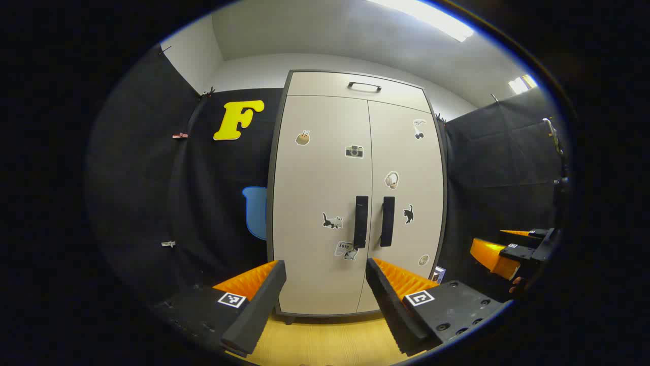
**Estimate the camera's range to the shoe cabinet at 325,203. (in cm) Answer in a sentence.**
In this image, the depth of the shoe cabinet at 325,203 is roughly 40.3 cm.

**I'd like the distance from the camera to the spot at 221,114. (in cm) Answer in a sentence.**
Seen from the camera, the spot at 221,114 lies at a depth of 75.8 cm.

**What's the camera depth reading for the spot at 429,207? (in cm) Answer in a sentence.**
Looking through the camera, the spot at 429,207 is about 41.6 cm away.

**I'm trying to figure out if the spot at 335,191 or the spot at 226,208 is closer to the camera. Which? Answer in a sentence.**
The nearer to the camera, of the spot at 335,191 and the spot at 226,208, is the spot at 335,191.

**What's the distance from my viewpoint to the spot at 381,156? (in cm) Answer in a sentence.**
The estimated depth of the spot at 381,156 from the camera is 41.9 cm.

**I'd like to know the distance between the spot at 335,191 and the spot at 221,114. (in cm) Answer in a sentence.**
distance from the spot at 335,191 to the spot at 221,114 is roughly 90.7 cm

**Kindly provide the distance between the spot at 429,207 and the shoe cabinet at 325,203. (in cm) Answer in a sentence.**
The estimated distance from the shoe cabinet at 325,203 to the spot at 429,207 is 32.0 cm.

